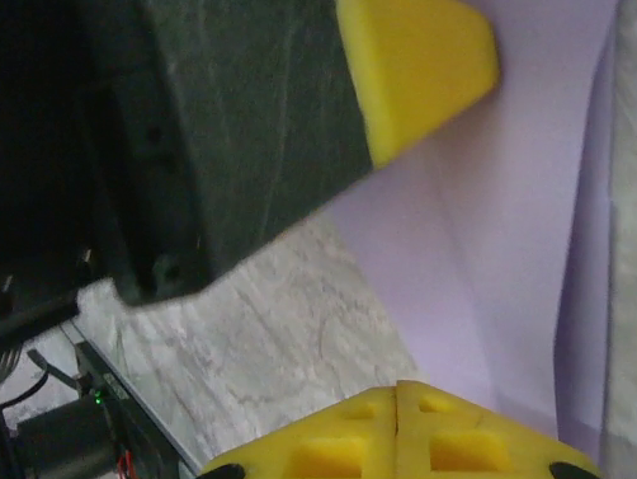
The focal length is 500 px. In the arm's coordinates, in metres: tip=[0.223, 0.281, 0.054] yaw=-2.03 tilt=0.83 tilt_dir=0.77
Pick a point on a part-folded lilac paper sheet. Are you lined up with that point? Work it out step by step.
Part-folded lilac paper sheet: at (458, 233)
Going straight down, the gripper lands at: (509, 345)
Error right in the image ≈ -0.014 m
Error up in the image ≈ 0.026 m
Image right, in the arm's axes = (cos(yaw), sin(yaw)) = (cos(-2.03), sin(-2.03)) = (-0.443, -0.896)
Image up, in the arm's axes = (-sin(yaw), cos(yaw)) = (0.896, -0.443)
Move = error right × image right + error up × image up = -0.014 × (-0.443, -0.896) + 0.026 × (0.896, -0.443) = (0.029, 0.001) m
Target = tip + move = (0.223, 0.281) + (0.029, 0.001) = (0.252, 0.282) m
Distance to move = √(0.029² + 0.001²) = 0.029 m
Lined up (within 0.02 m)? 0.029 ≥ 0.02, so no
